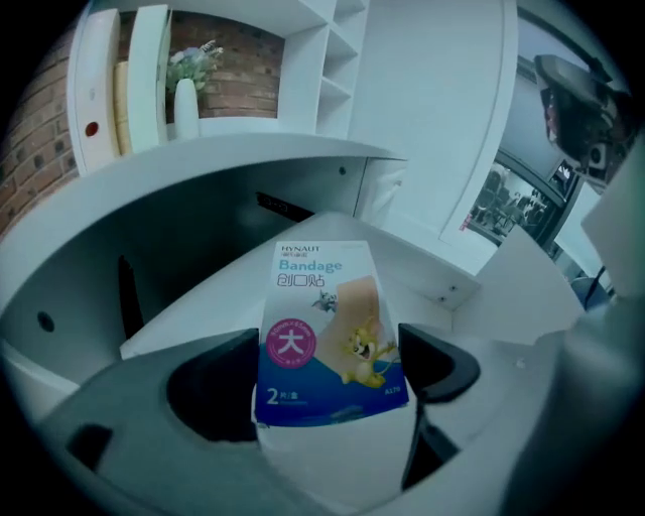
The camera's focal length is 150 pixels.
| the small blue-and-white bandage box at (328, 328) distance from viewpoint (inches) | 4 |
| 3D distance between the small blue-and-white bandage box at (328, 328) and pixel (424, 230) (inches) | 46 |
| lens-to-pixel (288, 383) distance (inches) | 3 |
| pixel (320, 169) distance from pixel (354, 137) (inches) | 36 |
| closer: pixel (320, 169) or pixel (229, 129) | pixel (320, 169) |
